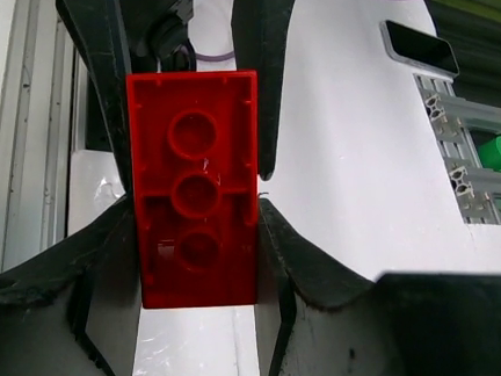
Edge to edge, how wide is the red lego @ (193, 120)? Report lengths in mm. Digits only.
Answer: 32
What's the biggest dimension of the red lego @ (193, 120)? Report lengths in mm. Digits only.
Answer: 63
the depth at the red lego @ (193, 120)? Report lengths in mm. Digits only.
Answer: 117
